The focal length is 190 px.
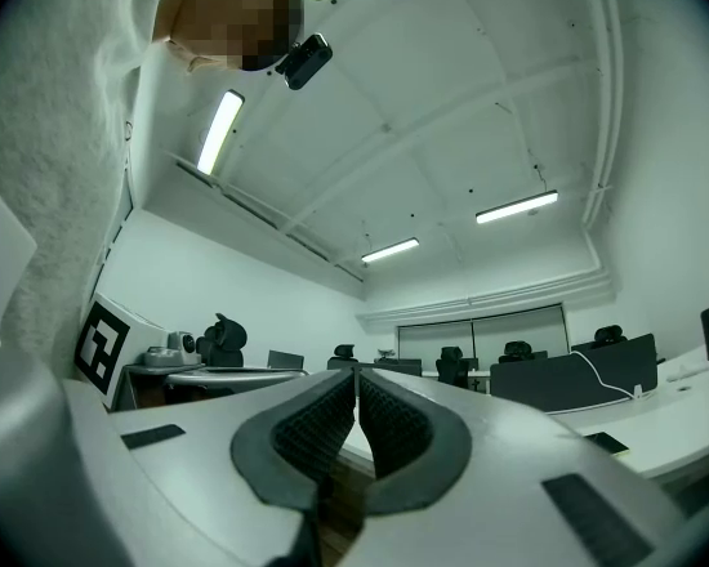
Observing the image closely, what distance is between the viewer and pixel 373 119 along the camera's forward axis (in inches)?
76.72

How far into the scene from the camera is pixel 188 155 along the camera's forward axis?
7.685 ft

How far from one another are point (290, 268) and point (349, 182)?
88.63 inches

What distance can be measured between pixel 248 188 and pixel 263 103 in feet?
5.70

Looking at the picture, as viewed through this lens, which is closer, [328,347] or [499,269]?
[499,269]

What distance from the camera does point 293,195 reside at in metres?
3.29

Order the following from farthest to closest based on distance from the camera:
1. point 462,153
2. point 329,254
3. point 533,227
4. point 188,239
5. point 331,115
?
1. point 329,254
2. point 533,227
3. point 188,239
4. point 462,153
5. point 331,115

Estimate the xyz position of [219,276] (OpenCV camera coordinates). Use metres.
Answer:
(-2.322, -0.095, 2.974)

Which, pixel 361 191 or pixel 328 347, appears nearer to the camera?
pixel 361 191

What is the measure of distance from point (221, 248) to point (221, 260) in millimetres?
249

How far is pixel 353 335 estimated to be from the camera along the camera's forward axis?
4899 mm

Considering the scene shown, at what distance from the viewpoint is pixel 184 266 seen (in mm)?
2570

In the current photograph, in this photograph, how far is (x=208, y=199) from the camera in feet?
9.85

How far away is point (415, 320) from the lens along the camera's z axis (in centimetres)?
455.6

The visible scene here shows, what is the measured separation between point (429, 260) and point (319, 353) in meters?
3.33

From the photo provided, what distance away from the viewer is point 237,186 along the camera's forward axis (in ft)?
10.21

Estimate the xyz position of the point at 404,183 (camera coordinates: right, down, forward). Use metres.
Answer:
(0.800, -1.592, 2.838)

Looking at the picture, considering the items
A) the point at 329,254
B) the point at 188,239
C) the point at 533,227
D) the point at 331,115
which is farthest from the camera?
the point at 329,254

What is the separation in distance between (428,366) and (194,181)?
6230mm

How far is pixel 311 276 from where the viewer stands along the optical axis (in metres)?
4.42

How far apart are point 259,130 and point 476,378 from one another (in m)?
5.11

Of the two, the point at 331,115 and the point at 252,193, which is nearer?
the point at 331,115

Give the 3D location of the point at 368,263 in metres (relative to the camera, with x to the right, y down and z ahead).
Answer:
(0.326, -0.478, 4.650)
